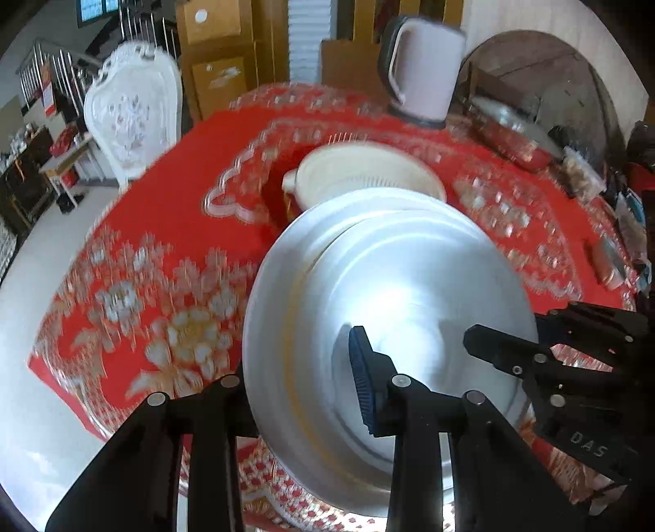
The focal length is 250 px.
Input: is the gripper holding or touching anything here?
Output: The open jaws are over the round silver metal piece, but I can't tell if they're touching it.
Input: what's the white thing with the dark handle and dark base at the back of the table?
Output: It's a kettle.
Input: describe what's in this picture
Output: A black gripper reaches over round silver metalware on a table with a red floral cloth, with a kettle, a cream-coloured dish and other items behind it, and an ornate white chair and cardboard boxes in the background.
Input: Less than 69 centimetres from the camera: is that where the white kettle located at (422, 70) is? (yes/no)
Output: yes
